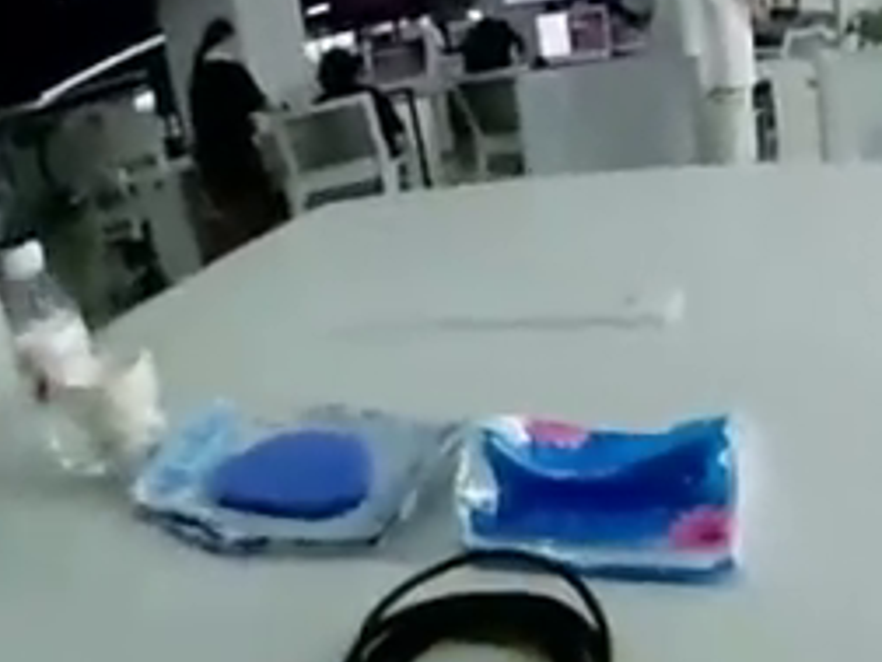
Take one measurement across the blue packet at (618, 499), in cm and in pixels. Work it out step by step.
True size ~ 13.0 cm
Edge pixels: (456, 499), (736, 499)
Apparent size = 736 - 456 = 280 px
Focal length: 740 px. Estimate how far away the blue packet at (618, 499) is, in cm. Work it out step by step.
Depth = focal length * true size / apparent size = 740 * 13.0 / 280 = 34.4 cm
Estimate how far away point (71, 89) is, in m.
4.600
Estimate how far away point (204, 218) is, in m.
3.705
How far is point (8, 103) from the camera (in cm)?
418.5
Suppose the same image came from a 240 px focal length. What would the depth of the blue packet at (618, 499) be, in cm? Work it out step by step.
Depth = focal length * true size / apparent size = 240 * 13.0 / 280 = 11.1 cm
